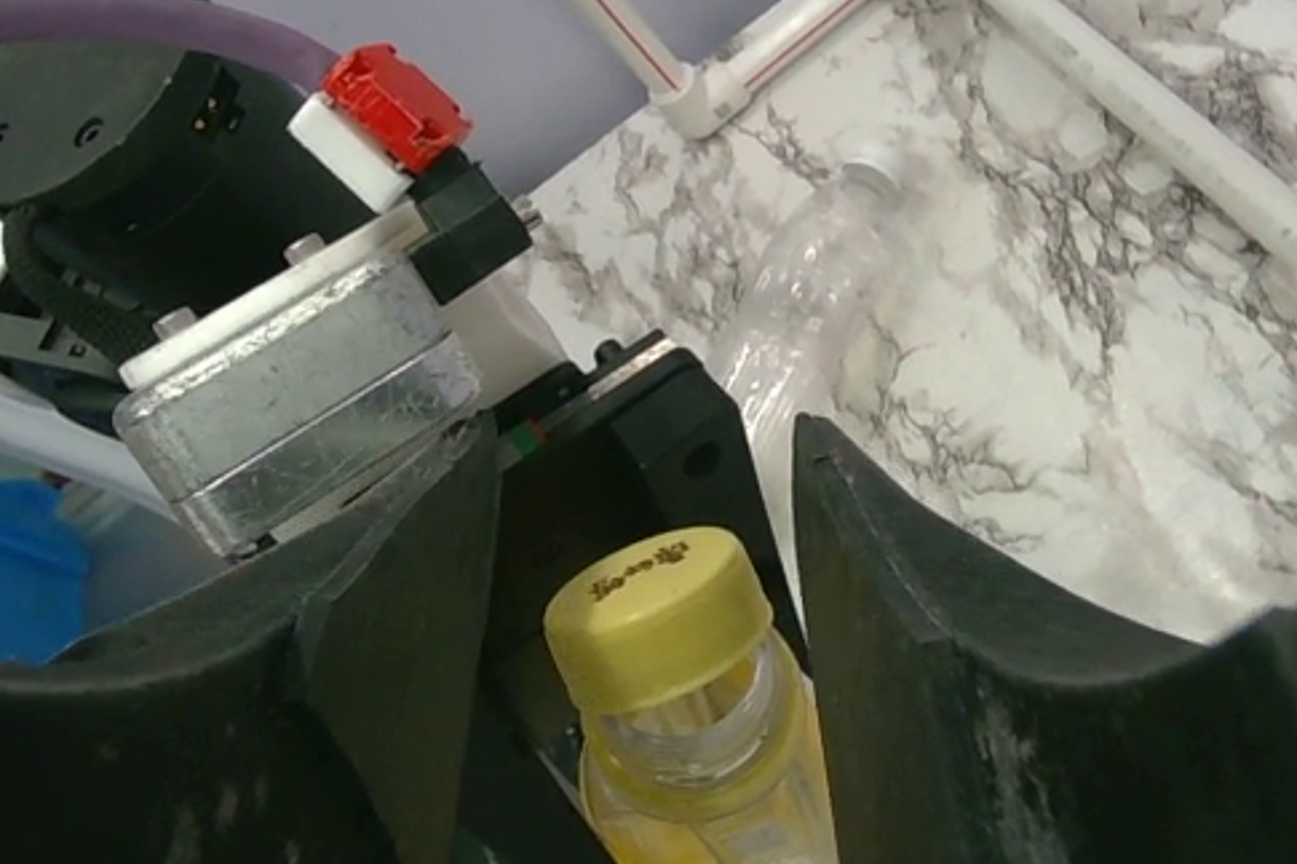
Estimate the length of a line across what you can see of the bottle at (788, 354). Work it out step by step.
True span ≈ 6.5 cm
Opposite edges: (719, 332), (839, 371)
Span in pixels = sqrt((839 - 719)^2 + (371 - 332)^2) = 126 px
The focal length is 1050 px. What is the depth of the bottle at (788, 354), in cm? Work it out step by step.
Distance = focal length * true span / span in pixels = 1050 * 6.5 / 126 = 54.2 cm
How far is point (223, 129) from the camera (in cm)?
19.4
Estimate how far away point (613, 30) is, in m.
0.612
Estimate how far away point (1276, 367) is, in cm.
43.4
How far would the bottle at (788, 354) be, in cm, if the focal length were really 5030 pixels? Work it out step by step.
Distance = focal length * true span / span in pixels = 5030 * 6.5 / 126 = 259.5 cm
